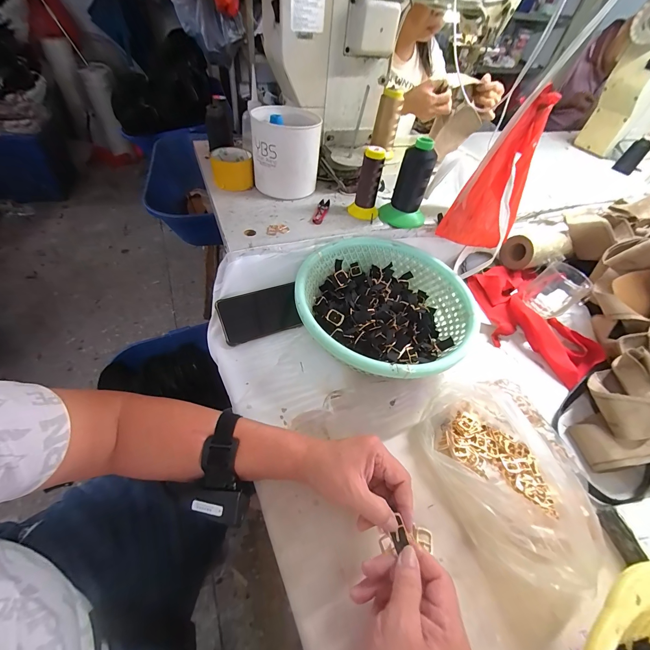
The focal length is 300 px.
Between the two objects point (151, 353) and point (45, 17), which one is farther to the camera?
point (45, 17)

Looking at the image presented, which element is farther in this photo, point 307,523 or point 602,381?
point 602,381

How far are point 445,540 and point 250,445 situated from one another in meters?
0.238

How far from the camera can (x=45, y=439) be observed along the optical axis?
250 millimetres

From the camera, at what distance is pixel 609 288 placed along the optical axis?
19.67 inches

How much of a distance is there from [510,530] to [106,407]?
0.452 meters

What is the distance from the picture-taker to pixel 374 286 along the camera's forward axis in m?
0.494

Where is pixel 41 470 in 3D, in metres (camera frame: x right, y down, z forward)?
(-0.244, 0.125, 0.249)

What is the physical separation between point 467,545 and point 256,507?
2.294ft

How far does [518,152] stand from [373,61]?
1.100ft

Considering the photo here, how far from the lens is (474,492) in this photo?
344 millimetres

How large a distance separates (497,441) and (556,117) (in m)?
1.822

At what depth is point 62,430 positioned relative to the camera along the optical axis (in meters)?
0.263

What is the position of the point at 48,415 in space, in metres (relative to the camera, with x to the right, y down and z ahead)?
(-0.246, 0.081, 0.259)

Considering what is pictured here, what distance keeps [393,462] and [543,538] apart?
0.579 ft

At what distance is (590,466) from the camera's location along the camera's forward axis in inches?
15.41

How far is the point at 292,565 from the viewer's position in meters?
0.302

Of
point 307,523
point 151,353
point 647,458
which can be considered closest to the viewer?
point 307,523

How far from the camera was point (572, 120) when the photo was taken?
145.9cm

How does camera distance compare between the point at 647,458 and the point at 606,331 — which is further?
the point at 606,331

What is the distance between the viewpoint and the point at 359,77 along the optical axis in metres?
0.590

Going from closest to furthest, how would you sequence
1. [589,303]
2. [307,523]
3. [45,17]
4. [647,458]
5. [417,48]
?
1. [307,523]
2. [647,458]
3. [589,303]
4. [417,48]
5. [45,17]

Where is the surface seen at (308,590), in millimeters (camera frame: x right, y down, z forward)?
(-17, 260, 292)
